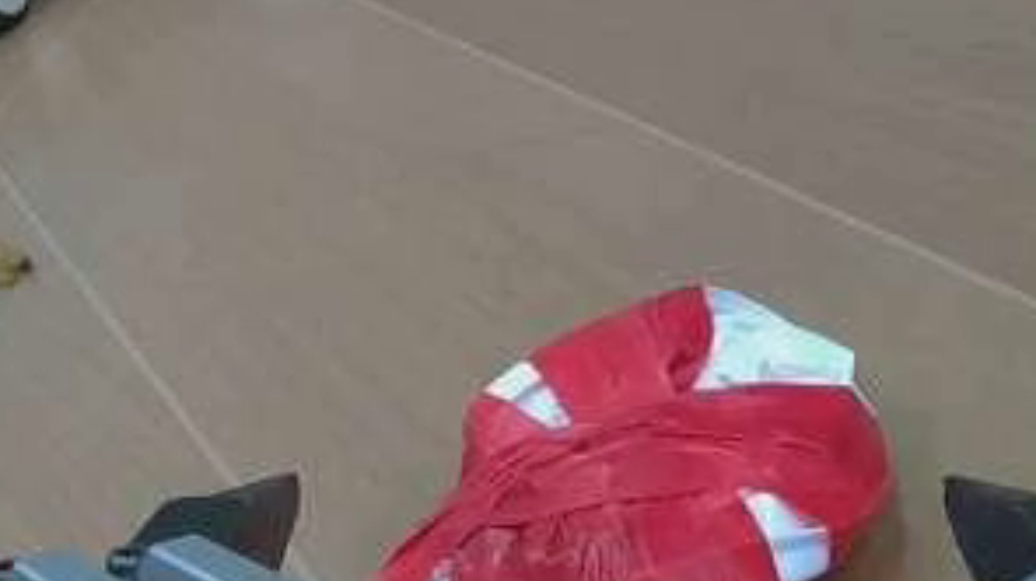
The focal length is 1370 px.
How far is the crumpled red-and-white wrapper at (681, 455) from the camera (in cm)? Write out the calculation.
True size ≈ 7.3 cm
Opposite edges: (463, 461), (887, 450)
Size in the image = √((887 − 463)² + (461 − 450)²) = 424 px
Distance = focal length × true size / size in the image = 1370 × 7.3 / 424 = 23.6 cm
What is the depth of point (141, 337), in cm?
37.6
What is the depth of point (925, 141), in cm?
32.7
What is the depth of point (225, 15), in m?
0.551
